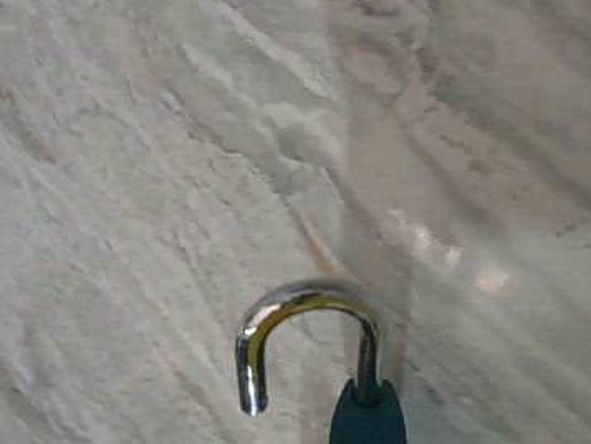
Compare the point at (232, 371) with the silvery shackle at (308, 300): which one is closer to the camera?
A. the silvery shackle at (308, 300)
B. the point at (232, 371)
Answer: A
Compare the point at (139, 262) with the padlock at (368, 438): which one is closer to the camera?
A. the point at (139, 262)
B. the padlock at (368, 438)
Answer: B
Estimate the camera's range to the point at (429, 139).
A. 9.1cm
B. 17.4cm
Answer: A
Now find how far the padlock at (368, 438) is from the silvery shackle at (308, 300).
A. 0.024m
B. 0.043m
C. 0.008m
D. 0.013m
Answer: A
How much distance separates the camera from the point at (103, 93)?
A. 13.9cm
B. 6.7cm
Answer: A
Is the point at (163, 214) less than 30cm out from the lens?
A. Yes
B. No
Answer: A
